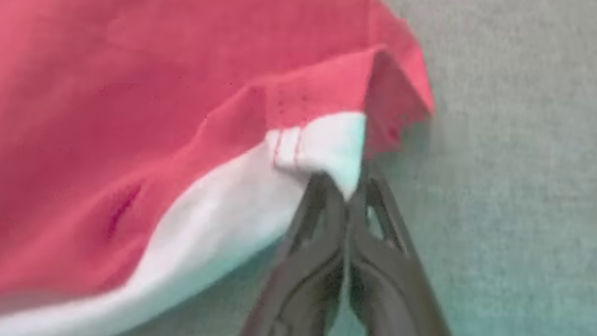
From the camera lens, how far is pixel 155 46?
118 mm

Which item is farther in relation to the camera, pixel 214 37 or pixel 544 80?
pixel 544 80

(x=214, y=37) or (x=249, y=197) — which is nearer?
(x=249, y=197)

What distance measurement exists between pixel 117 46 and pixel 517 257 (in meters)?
0.10

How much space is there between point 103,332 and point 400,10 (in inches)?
5.06

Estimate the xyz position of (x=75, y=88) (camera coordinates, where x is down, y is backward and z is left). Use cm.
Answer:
(-1.7, -11.1, 4.7)

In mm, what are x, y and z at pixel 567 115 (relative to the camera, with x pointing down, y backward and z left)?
(-14, -137, -75)

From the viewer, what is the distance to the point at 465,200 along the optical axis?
0.12 m

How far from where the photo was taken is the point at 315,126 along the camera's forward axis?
102mm

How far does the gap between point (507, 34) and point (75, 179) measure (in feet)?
0.43

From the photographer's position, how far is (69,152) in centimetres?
11.1

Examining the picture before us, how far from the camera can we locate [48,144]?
109 mm

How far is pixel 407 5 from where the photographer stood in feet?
0.56

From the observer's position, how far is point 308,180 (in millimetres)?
103

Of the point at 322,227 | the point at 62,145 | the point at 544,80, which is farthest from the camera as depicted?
the point at 544,80

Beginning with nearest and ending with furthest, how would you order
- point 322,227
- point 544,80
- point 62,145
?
point 322,227 → point 62,145 → point 544,80

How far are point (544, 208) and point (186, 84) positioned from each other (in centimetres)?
9.0

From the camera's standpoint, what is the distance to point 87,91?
0.368ft

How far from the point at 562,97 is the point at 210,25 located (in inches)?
3.91

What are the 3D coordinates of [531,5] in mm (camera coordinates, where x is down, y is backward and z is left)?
(-55, -166, -80)

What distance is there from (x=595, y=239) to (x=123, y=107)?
11.2cm

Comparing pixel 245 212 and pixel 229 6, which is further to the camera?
pixel 229 6

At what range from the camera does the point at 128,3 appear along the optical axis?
0.12 metres
